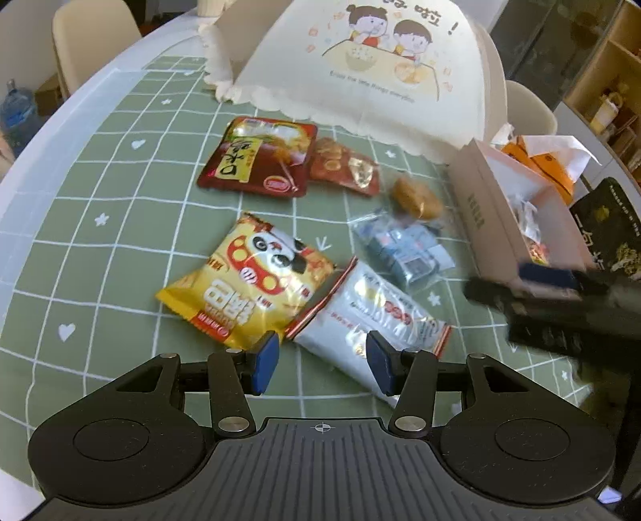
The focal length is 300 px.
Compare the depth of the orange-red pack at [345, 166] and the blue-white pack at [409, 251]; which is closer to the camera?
Of the orange-red pack at [345, 166] and the blue-white pack at [409, 251], the camera is closer to the blue-white pack.
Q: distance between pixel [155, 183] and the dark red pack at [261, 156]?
The distance from pixel [155, 183] to the dark red pack at [261, 156] is 101 millimeters.
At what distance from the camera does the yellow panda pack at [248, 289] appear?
From where the picture was taken, the yellow panda pack at [248, 289] is about 182 millimeters away.
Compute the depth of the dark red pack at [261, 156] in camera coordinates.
Judging by eye, the dark red pack at [261, 156] is 261 millimeters from the camera.
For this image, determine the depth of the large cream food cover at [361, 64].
The image puts the large cream food cover at [361, 64] at a depth of 331 millimeters.
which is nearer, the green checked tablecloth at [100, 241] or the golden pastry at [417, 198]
The green checked tablecloth at [100, 241] and the golden pastry at [417, 198] differ in depth, and the closer of them is the green checked tablecloth.
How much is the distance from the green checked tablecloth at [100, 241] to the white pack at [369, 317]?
A straight line from the green checked tablecloth at [100, 241] to the white pack at [369, 317] would be 215 millimeters long.
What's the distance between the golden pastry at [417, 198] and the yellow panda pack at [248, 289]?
The golden pastry at [417, 198] and the yellow panda pack at [248, 289] sit about 188 millimeters from each other.
